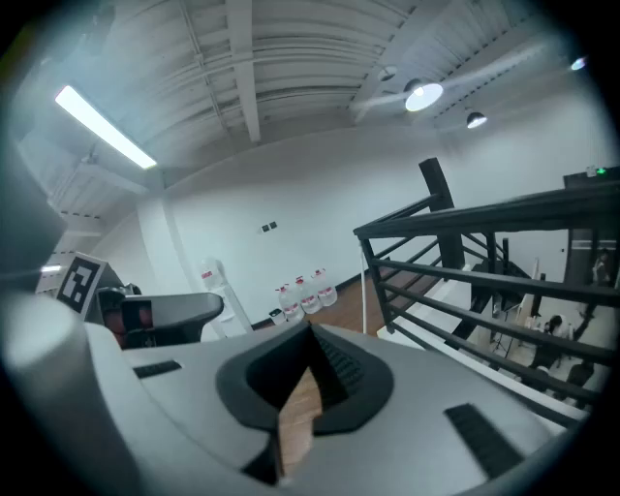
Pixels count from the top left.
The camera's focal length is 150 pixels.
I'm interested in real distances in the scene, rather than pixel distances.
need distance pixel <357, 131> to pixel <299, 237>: Roughly 2.42 meters.
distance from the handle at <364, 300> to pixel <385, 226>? roughly 0.53 meters
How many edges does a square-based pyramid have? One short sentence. A square-based pyramid has eight edges.
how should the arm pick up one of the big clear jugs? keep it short Grip the neck or handle, lift slowly upright
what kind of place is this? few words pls Upper level of an indoor space
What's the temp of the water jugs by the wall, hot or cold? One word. Unknown
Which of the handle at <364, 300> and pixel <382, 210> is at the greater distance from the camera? Farther: pixel <382, 210>
